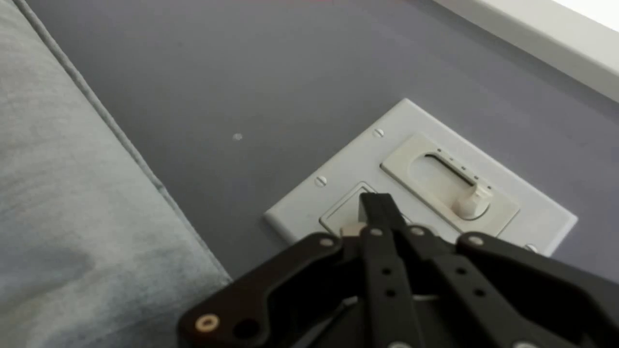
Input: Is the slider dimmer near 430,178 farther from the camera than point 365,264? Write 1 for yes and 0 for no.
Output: 1
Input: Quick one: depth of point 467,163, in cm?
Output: Around 18.6 centimetres
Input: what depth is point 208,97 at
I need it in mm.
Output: Around 224 millimetres
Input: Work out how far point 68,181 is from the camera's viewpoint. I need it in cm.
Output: Around 13.3 centimetres
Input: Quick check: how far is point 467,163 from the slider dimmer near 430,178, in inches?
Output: Around 0.9 inches
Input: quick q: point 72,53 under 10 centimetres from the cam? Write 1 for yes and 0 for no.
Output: 0
